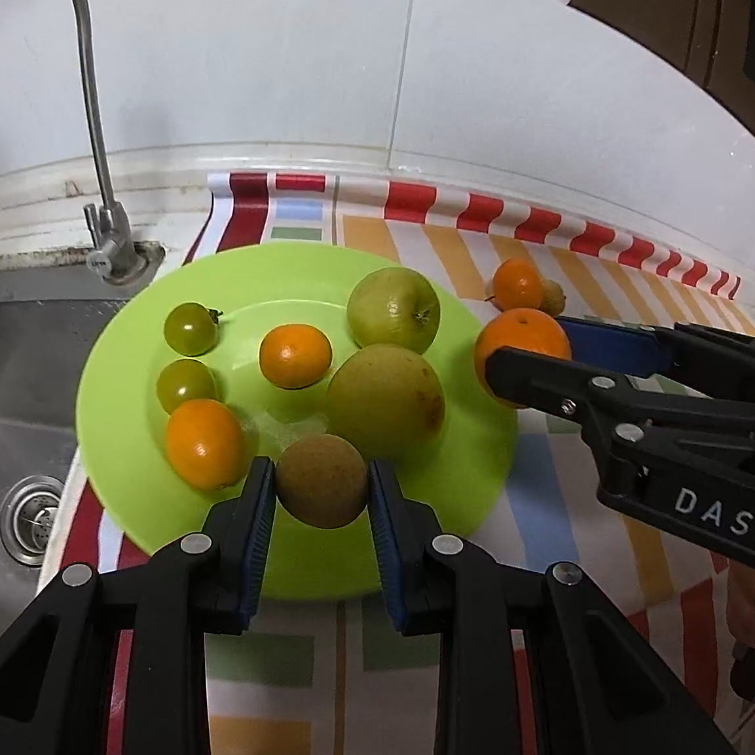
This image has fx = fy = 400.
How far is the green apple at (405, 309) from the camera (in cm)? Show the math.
Actual size ≈ 4.9 cm
Endpoints: (348, 303), (440, 313)
Size in the image = sqrt((440 - 348)^2 + (313 - 303)^2) = 93 px
Depth = focal length * actual size / size in the image = 400 * 4.9 / 93 = 21.1 cm
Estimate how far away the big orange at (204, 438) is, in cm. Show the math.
Actual size ≈ 3.7 cm
Endpoints: (201, 399), (208, 491)
Size in the image = sqrt((208 - 201)^2 + (491 - 399)^2) = 92 px
Depth = focal length * actual size / size in the image = 400 * 3.7 / 92 = 16.1 cm
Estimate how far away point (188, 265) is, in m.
0.245
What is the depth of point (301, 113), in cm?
29.5
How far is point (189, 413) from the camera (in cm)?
15.4
